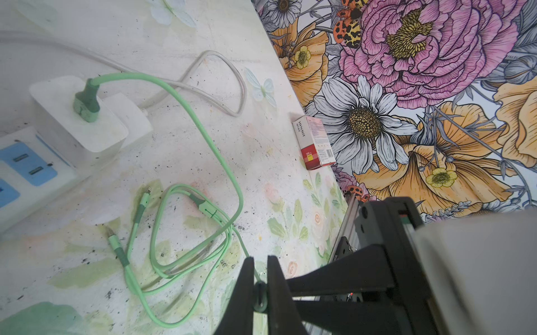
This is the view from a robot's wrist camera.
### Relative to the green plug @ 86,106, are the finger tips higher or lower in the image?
Lower

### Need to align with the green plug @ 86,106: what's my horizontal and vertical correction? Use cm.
left by 12.1; up by 6.2

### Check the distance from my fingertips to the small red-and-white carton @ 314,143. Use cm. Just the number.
42.5

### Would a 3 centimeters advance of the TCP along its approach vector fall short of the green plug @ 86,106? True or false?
True

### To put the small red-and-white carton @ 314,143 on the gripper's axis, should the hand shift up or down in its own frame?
down

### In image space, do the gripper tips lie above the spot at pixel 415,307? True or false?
True

